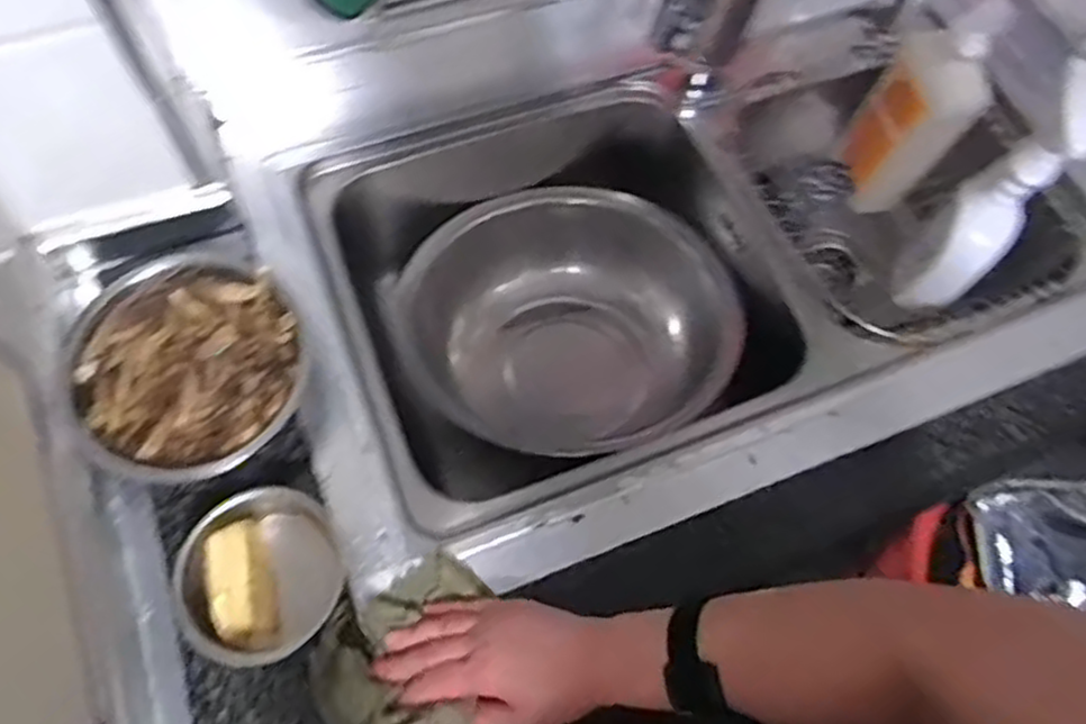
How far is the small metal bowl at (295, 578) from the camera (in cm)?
57.7
